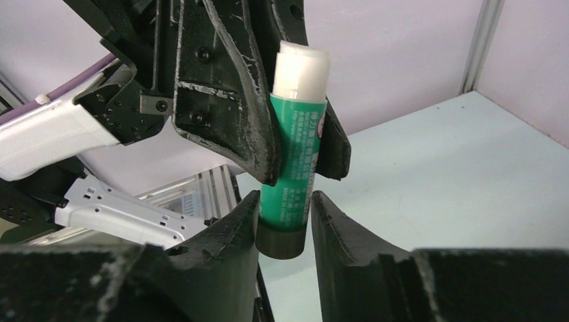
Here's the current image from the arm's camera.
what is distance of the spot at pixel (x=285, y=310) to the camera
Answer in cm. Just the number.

49.6

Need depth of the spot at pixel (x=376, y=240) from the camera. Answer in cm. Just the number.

8.5

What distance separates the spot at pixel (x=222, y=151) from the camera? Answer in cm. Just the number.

11.6

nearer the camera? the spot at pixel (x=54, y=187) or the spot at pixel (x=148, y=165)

spot at pixel (x=54, y=187)

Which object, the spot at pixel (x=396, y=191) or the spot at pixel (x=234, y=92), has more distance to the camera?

spot at pixel (x=396, y=191)

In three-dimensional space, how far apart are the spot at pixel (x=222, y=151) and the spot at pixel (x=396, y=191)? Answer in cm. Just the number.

57.8

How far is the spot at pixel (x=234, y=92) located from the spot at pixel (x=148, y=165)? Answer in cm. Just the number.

67.6

